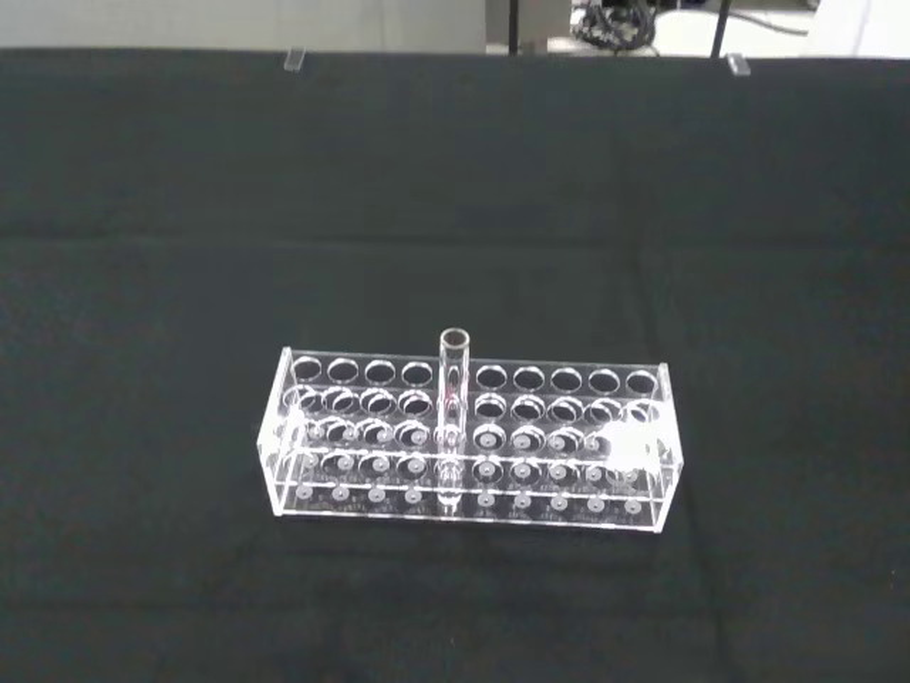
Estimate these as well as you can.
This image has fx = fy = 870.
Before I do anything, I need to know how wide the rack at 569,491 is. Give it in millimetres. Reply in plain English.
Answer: The rack at 569,491 is roughly 106 millimetres across.
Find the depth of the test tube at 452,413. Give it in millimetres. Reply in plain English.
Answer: The test tube at 452,413 sits 510 millimetres from the camera.
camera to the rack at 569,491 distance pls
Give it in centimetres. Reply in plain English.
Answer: In camera coordinates, the rack at 569,491 has a depth of 54.4 centimetres.
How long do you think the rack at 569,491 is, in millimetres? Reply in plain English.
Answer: From one end to the other, the rack at 569,491 is roughly 250 millimetres.
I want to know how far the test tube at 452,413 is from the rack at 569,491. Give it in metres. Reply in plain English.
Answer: The actual distance between the test tube at 452,413 and the rack at 569,491 is close to 0.095 metres.
